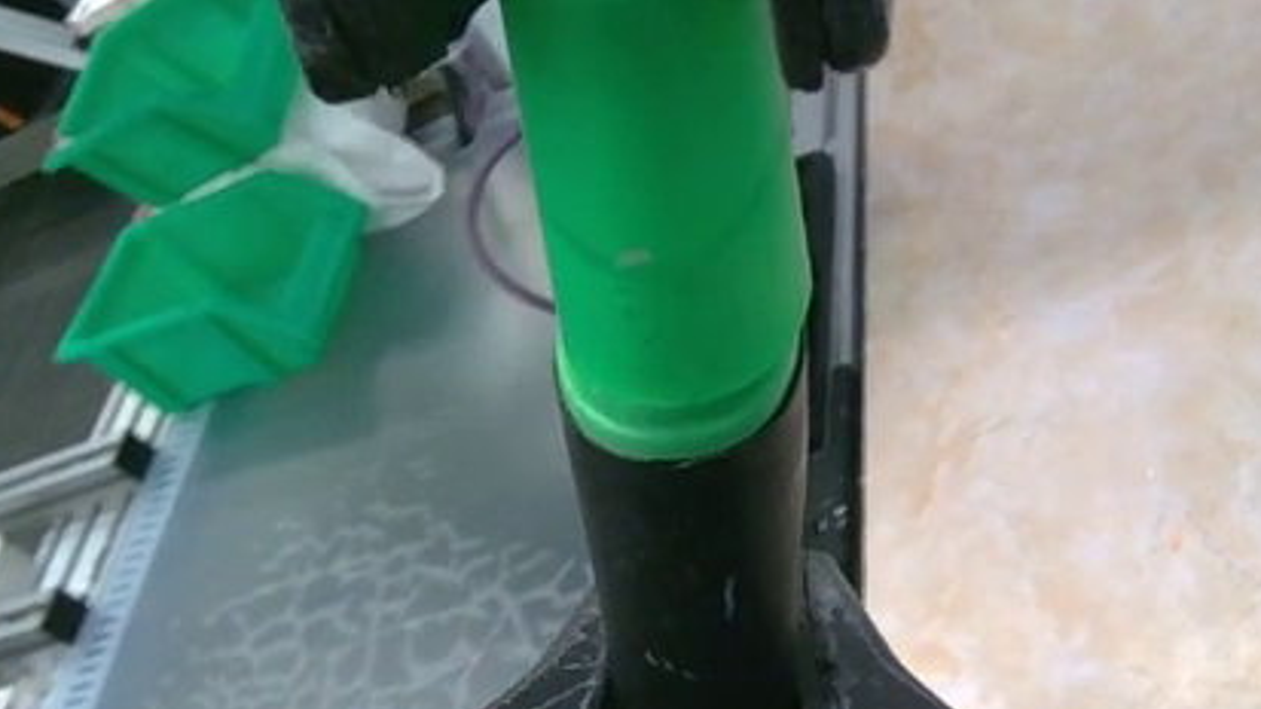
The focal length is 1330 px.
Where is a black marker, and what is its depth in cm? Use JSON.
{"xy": [688, 573], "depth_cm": 9.4}
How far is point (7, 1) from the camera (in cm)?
292.9
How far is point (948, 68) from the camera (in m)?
0.727
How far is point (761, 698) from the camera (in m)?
0.102
